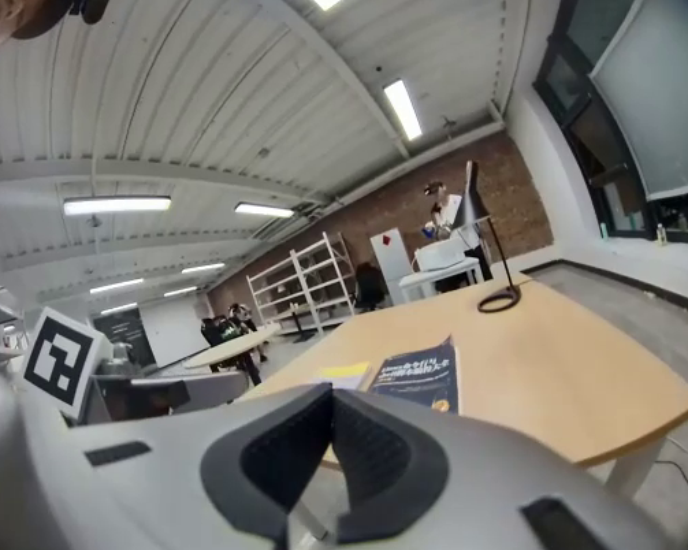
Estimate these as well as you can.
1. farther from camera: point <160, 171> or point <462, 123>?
point <462, 123>
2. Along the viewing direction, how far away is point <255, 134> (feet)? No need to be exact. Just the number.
7
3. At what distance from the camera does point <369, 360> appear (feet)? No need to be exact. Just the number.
2
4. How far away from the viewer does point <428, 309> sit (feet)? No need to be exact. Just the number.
3
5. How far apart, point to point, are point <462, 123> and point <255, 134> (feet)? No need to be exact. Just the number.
11
